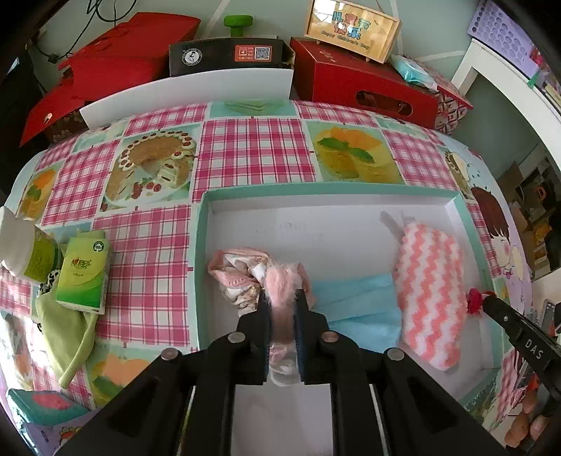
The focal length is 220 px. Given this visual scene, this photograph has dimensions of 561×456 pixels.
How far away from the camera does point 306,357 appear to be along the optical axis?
7.1 cm

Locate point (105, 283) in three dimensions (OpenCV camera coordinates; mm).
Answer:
(-146, 36, 135)

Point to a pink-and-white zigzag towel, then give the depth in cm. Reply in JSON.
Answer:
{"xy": [429, 298], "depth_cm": 12.6}

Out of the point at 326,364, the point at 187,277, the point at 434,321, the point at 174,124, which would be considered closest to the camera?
the point at 326,364

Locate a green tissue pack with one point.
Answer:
(83, 274)

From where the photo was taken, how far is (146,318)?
0.463ft

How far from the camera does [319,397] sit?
5.03 inches

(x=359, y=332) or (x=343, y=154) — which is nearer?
(x=359, y=332)

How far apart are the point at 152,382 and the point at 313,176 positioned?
0.690 feet

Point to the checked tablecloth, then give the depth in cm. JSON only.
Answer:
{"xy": [245, 154], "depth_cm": 21.4}

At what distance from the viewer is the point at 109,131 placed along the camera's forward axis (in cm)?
21.5

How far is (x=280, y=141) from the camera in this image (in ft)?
0.742

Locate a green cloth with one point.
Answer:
(66,330)

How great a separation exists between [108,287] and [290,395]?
6.96 inches

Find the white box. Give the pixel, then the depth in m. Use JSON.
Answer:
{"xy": [350, 196], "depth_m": 0.187}

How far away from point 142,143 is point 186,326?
222 millimetres

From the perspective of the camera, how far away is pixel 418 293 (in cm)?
13.5

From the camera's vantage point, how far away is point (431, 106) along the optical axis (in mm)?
336

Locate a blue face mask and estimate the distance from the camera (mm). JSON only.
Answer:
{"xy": [354, 301], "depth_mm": 138}

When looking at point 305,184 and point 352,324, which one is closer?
point 352,324

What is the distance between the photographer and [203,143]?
216 millimetres

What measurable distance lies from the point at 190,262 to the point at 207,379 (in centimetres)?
12.3

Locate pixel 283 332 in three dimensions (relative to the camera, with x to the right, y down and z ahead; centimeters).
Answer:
(0.2, 4.5, 10.1)
